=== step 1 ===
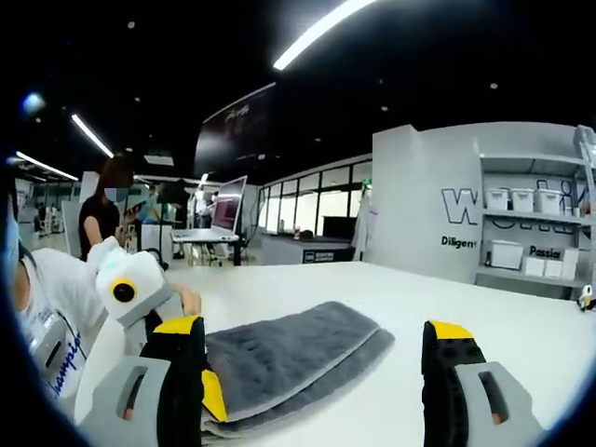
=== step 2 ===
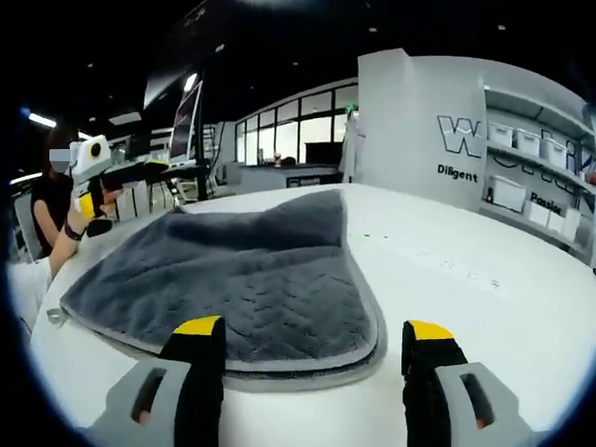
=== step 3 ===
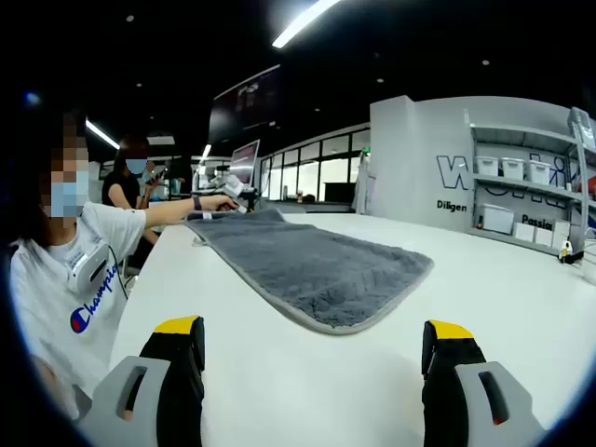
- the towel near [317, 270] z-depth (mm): 267
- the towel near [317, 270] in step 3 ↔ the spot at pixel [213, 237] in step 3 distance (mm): 273
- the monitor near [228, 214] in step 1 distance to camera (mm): 791
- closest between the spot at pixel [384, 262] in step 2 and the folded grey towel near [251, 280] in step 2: folded grey towel near [251, 280] in step 2
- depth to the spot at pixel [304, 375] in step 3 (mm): 98
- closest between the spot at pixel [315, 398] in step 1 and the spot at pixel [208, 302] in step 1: spot at pixel [315, 398] in step 1
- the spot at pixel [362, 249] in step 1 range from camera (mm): 2710
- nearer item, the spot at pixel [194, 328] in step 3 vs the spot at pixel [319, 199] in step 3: spot at pixel [194, 328] in step 3
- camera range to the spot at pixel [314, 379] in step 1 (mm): 184
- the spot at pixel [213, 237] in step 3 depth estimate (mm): 410
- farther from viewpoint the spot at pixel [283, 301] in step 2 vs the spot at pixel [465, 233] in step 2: spot at pixel [465, 233] in step 2
